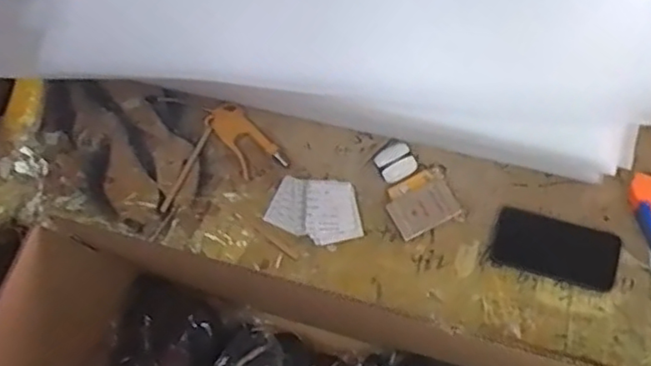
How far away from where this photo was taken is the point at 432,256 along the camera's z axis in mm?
828

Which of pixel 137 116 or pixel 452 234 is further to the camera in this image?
pixel 137 116

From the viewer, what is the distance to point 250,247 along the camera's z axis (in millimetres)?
855

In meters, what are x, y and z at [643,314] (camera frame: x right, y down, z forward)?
(0.408, 0.169, 0.764)

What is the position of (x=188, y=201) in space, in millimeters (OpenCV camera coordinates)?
(-189, 26, 889)

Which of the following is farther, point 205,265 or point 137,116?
point 137,116

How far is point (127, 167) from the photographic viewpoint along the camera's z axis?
2.999ft

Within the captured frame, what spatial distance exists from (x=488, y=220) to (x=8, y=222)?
2.125ft

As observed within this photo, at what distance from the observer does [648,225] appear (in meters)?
0.76

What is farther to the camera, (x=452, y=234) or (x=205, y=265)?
(x=452, y=234)

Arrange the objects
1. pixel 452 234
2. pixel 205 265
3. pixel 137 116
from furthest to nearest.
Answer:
pixel 137 116 > pixel 452 234 > pixel 205 265

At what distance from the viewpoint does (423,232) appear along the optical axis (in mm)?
831

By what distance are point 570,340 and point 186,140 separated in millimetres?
595

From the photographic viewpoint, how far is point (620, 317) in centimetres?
77.0

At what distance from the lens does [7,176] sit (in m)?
0.89

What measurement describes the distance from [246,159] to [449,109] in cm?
29.9

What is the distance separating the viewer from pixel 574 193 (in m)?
0.84

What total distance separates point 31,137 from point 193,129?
0.724ft

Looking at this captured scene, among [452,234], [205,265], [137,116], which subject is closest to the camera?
[205,265]

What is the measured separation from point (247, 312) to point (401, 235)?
293mm

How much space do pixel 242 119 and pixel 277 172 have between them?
91 mm

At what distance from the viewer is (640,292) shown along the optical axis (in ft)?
2.55

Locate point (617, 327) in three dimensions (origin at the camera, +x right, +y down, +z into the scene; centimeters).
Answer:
(37.3, 18.5, 76.6)
